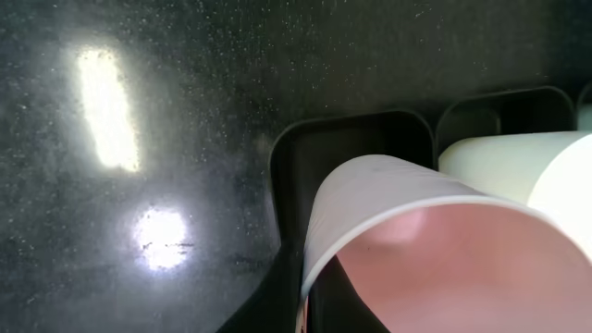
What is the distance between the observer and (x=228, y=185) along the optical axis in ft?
0.598

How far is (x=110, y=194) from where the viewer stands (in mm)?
170

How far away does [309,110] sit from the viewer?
18.5 cm

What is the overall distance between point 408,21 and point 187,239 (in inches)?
7.65

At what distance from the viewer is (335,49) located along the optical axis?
184 millimetres

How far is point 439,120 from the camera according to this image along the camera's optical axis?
0.663 feet

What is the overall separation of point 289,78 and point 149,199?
10.9 centimetres

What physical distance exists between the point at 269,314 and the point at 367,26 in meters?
0.179

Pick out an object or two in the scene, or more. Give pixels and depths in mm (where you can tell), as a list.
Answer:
- pink cup (435, 250)
- white cup (546, 171): 122 mm

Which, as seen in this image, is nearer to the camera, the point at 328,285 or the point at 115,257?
the point at 328,285

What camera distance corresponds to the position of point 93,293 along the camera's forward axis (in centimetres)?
17.5

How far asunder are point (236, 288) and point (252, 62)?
0.140 metres

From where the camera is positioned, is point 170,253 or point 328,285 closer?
point 328,285

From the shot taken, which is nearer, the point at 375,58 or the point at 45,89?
the point at 45,89

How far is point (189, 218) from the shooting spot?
18.0 centimetres

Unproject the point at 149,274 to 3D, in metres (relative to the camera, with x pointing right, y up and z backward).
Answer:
(-0.084, -0.064, -0.180)

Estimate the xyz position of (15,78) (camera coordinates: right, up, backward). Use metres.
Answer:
(-0.142, 0.046, -0.154)

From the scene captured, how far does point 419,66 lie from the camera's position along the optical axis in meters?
0.195
